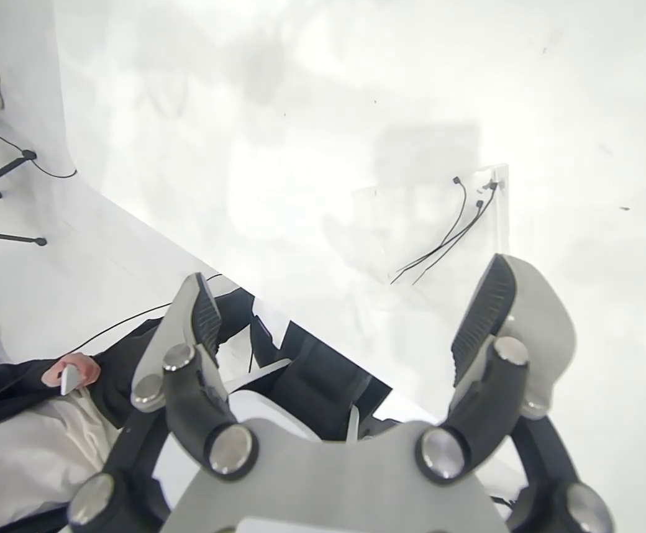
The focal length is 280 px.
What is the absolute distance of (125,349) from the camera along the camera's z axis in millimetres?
727

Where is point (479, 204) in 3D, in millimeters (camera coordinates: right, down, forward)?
(111, -44, 186)

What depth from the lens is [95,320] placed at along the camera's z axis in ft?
6.825

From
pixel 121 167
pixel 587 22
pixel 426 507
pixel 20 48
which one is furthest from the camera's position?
pixel 20 48

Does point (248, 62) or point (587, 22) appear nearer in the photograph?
point (587, 22)

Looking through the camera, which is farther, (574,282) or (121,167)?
(121,167)

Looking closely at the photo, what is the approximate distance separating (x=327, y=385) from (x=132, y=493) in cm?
59.8

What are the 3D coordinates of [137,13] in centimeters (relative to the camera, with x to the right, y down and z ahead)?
(-16.9, -23.3, 25.6)

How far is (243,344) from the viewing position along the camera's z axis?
55.86 inches

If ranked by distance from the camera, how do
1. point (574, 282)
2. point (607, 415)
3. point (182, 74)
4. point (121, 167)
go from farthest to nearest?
point (121, 167) > point (182, 74) > point (607, 415) > point (574, 282)

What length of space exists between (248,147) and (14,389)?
0.883m

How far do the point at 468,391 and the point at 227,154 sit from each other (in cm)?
27.3

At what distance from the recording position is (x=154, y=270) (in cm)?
161.0

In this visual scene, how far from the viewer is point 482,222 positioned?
19.0 centimetres

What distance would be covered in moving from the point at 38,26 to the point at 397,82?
208.9 centimetres

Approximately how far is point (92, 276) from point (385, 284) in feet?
7.437

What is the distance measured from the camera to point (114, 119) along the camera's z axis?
0.316m

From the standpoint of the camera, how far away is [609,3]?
12.8cm

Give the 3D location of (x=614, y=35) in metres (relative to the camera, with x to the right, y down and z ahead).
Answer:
(0.155, -0.123, 0.132)

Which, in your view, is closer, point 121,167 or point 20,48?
point 121,167

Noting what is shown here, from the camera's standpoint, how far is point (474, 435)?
6.2 centimetres

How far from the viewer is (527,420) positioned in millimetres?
72

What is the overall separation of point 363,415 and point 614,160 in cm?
70.7
